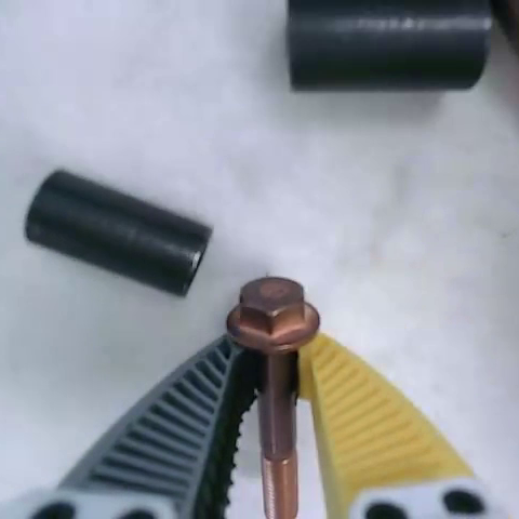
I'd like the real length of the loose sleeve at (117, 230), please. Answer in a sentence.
The longest visible dimension of the loose sleeve at (117, 230) is 3 centimeters.

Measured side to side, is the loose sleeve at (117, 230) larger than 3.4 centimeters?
nope

